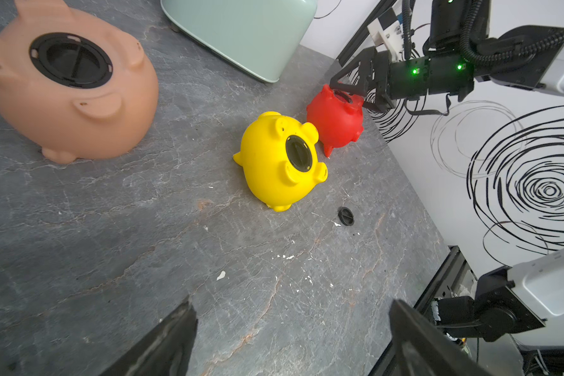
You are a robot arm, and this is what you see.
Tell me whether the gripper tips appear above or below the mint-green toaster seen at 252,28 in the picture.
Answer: below
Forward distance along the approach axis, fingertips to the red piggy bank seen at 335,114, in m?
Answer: 0.355
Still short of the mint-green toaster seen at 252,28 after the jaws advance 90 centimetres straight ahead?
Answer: no
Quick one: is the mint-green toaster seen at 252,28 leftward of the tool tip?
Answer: yes
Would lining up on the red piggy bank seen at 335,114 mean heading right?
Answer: yes
